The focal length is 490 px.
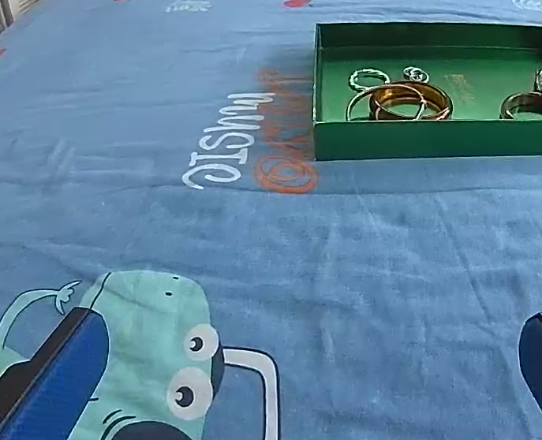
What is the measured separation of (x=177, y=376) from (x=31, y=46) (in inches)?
27.90

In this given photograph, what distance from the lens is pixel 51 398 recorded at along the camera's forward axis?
0.287 feet

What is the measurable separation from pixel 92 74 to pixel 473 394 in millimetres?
562

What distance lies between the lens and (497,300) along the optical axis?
0.269 metres

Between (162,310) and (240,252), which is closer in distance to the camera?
(162,310)

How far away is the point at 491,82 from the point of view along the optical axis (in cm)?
45.2

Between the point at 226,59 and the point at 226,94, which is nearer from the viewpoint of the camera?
the point at 226,94

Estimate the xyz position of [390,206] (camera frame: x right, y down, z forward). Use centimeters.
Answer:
(8.5, -0.9, 34.0)

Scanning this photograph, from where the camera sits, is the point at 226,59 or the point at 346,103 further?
the point at 226,59

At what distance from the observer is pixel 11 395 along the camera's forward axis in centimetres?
7.9

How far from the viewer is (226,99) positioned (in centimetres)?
48.0

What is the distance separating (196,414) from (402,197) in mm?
207

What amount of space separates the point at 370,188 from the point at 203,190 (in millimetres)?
128

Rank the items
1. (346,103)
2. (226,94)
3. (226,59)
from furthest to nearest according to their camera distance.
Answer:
(226,59) > (226,94) > (346,103)

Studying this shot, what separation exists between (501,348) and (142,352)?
0.691ft

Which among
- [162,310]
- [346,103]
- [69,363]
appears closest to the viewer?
[69,363]

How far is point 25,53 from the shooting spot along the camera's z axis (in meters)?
0.714

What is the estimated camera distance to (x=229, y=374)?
26.8 centimetres

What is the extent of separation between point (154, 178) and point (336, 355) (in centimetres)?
21.7

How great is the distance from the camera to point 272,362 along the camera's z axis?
0.888ft

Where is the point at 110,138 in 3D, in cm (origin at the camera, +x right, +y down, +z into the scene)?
(-15.8, -7.7, 45.5)

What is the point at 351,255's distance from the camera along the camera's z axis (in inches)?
12.36

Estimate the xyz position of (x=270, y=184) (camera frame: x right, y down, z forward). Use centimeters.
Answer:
(-0.1, -2.7, 37.2)
